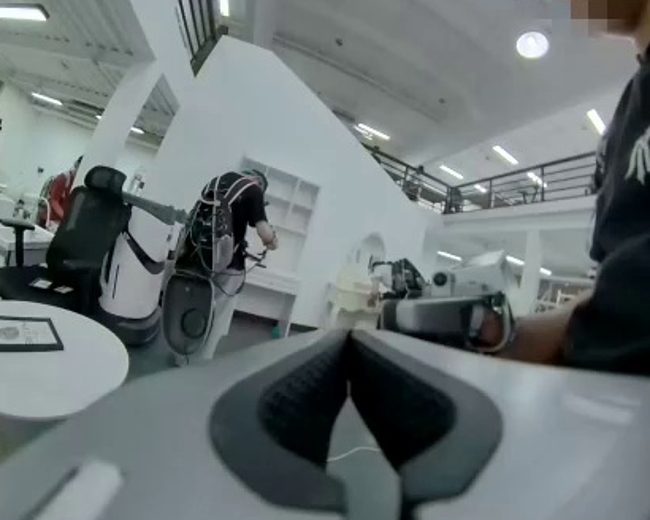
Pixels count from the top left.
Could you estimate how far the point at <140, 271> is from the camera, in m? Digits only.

1.501

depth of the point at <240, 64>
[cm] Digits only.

251.1

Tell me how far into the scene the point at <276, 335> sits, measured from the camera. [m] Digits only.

2.861

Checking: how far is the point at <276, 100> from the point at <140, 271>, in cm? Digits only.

263.6

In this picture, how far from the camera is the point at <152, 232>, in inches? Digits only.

60.0

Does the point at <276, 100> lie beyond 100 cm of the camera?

yep

